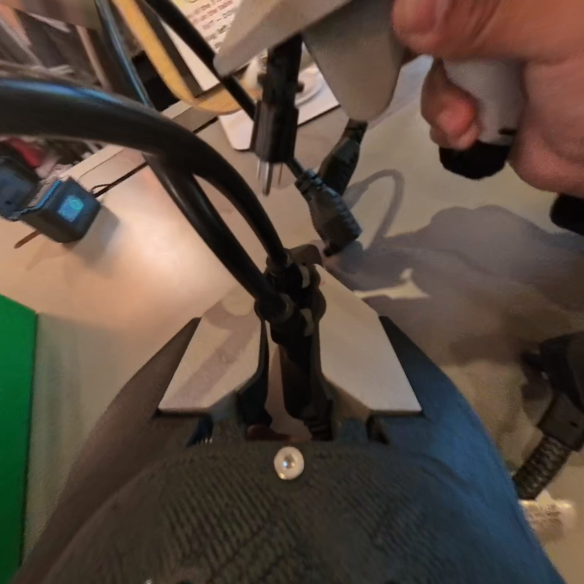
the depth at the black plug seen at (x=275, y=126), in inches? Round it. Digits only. 5
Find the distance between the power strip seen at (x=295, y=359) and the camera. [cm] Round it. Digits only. 13
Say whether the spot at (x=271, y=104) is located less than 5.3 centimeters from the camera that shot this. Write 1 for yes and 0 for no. 0
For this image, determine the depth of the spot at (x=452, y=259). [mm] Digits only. 177
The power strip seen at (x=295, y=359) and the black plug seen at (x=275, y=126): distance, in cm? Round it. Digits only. 11
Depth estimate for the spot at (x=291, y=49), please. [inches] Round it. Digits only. 4
